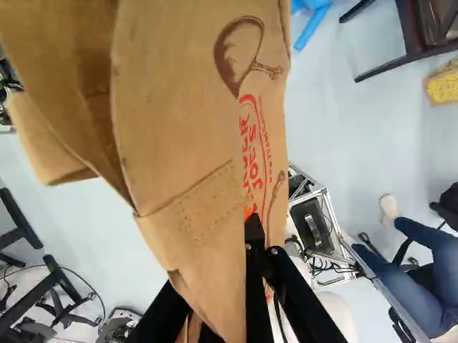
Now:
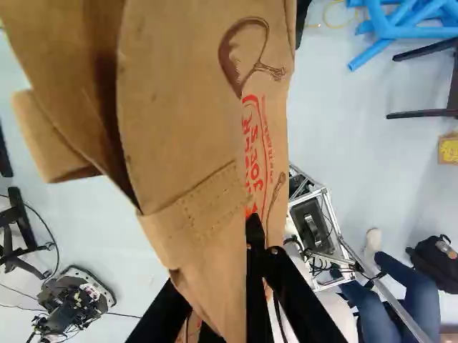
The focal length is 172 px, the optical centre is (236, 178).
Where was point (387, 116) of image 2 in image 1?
[356, 80]
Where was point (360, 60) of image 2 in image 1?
[305, 36]
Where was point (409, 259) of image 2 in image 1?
[437, 214]
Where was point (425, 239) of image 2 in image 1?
[448, 189]
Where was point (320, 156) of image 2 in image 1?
[302, 142]
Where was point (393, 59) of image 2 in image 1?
[340, 21]
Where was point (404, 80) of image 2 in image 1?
[360, 37]
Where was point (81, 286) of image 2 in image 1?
[128, 324]
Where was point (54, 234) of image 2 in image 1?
[92, 285]
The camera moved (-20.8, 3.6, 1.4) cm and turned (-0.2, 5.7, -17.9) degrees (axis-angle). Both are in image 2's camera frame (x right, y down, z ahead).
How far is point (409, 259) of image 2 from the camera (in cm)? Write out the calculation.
Match in image 1: (437, 214)
Lens distortion: too large to triangulate
Depth by eye ≈ 148.2 cm
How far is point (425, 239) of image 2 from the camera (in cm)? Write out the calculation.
Match in image 1: (448, 189)
Lens distortion: too large to triangulate
Depth by eye ≈ 141.2 cm
